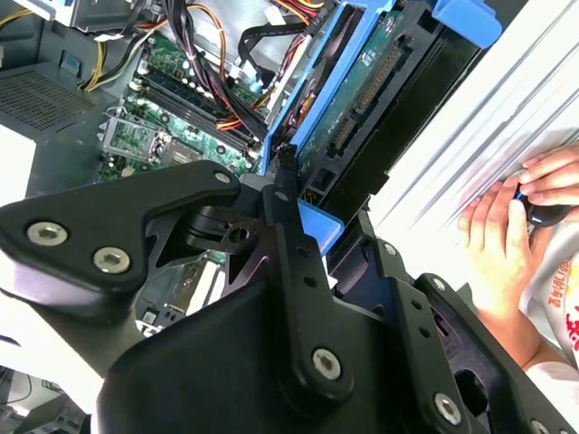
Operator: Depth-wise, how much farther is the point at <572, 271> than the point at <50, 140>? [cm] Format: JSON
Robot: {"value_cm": 23.4}
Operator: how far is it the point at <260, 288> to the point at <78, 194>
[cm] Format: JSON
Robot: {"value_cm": 4.4}
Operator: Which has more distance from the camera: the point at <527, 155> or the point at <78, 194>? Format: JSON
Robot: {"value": "point at <527, 155>"}
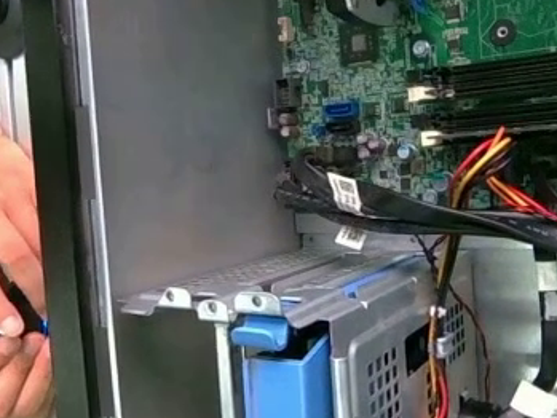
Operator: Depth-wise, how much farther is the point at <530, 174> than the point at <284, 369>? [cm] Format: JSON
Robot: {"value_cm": 4.9}
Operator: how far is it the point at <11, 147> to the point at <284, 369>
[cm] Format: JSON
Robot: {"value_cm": 37.8}
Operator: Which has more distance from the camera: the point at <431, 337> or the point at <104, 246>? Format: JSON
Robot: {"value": "point at <431, 337>"}
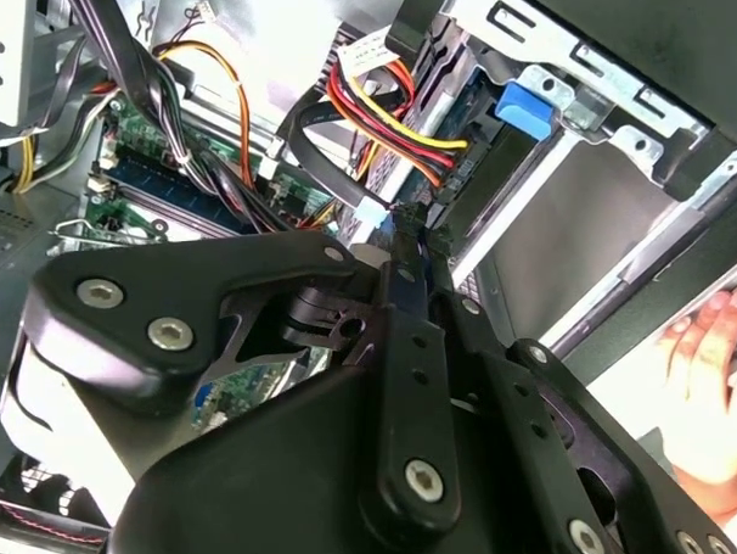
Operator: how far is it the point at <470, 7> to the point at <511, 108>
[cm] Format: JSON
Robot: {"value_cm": 3.2}
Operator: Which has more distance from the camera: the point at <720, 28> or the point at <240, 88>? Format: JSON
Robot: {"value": "point at <240, 88>"}
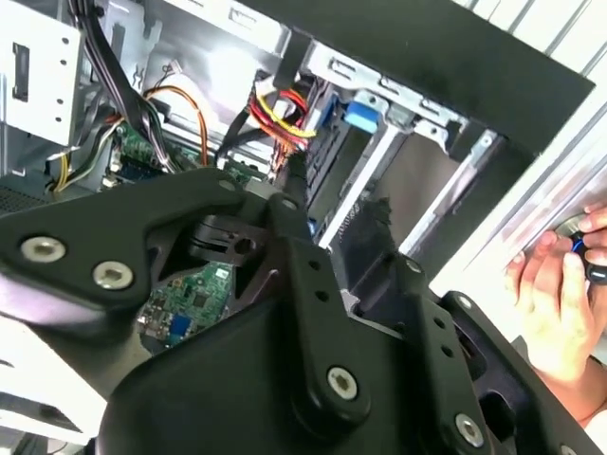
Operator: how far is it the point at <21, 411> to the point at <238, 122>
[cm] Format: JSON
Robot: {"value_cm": 32.4}
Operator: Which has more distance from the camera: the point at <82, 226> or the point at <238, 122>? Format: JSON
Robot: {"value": "point at <238, 122>"}
